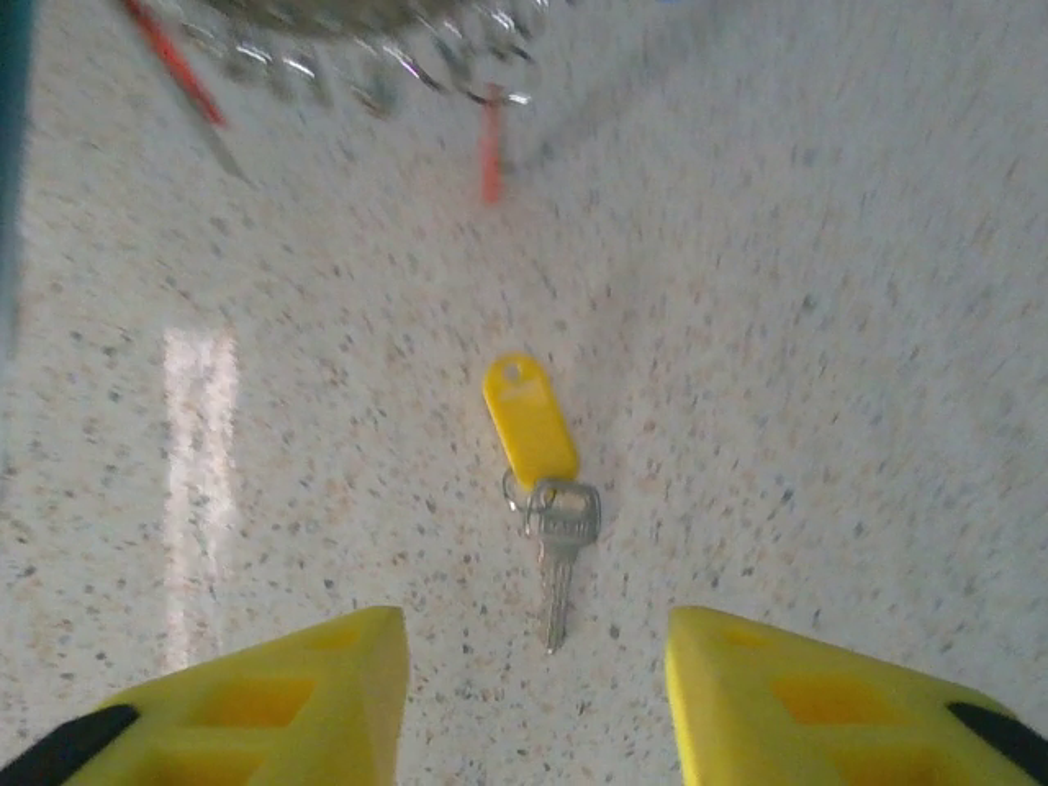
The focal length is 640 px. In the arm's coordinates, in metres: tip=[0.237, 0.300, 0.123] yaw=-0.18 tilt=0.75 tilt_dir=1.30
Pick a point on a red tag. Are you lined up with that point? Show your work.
Red tag: at (488, 158)
Spot straight below the gripper: (503, 612)
Gap right in the image ≈ -0.008 m
Gap up in the image ≈ 0.165 m
Image right, in the arm's axes = (cos(yaw), sin(yaw)) = (cos(-0.18), sin(-0.18)) = (0.984, -0.179)
Image up, in the arm's axes = (-sin(yaw), cos(yaw)) = (0.179, 0.984)
Move = gap right × image right + gap up × image up = -0.008 × (0.984, -0.179) + 0.165 × (0.179, 0.984) = (0.022, 0.164) m
Target = tip + move = (0.237, 0.300) + (0.022, 0.164) = (0.259, 0.464) m
Distance to move = √(0.022² + 0.164²) = 0.165 m
Lined up (within 0.02 m)? 0.165 ≥ 0.02, so no
